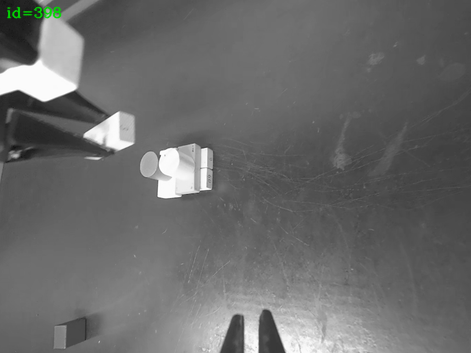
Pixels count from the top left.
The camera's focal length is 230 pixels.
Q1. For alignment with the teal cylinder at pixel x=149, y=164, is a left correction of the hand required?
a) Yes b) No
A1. a

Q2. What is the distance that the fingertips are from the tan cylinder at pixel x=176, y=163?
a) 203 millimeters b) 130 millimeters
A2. a

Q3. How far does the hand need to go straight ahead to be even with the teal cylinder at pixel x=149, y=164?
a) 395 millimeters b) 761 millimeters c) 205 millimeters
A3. c

